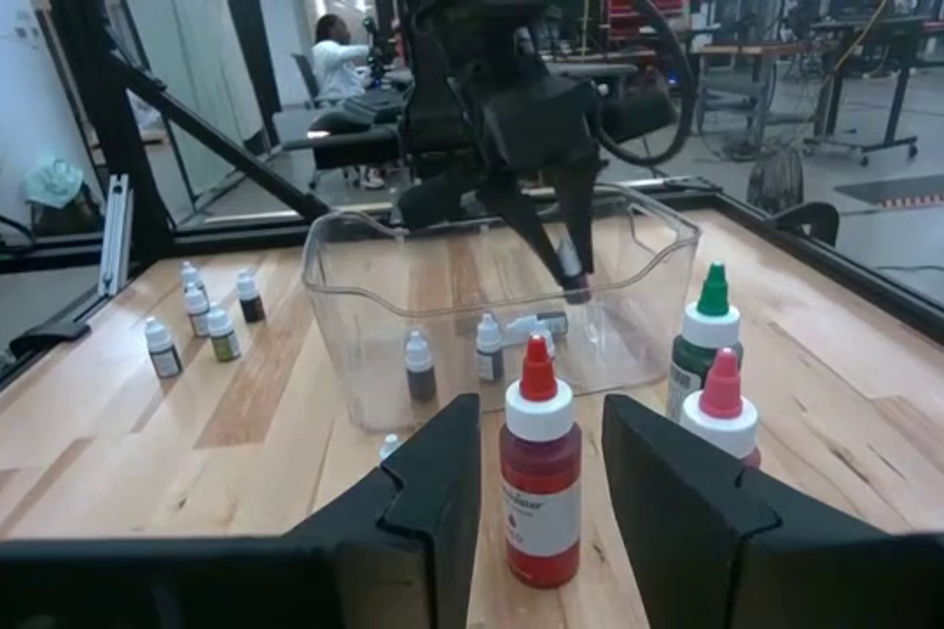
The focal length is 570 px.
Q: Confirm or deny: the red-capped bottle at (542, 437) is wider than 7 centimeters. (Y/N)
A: N.
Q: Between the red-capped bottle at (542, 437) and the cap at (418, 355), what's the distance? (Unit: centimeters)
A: roughly 12.1 centimeters
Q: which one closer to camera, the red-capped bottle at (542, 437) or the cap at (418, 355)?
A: Closer: the red-capped bottle
